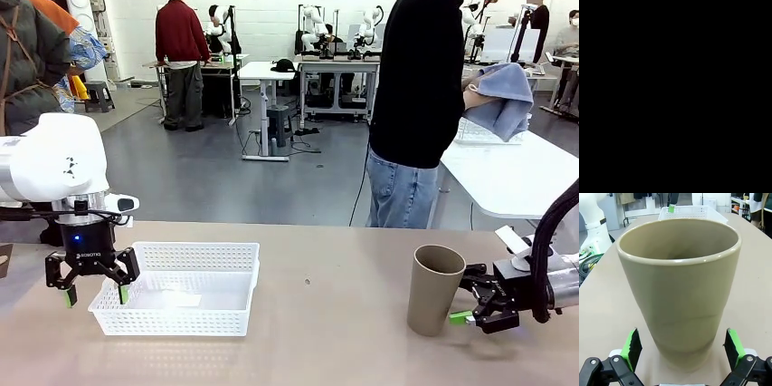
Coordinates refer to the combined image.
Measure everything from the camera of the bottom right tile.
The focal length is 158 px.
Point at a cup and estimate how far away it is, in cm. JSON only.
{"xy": [679, 286], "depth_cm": 7.7}
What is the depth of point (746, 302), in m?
0.267
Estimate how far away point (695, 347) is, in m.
0.129
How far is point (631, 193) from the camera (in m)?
3.120
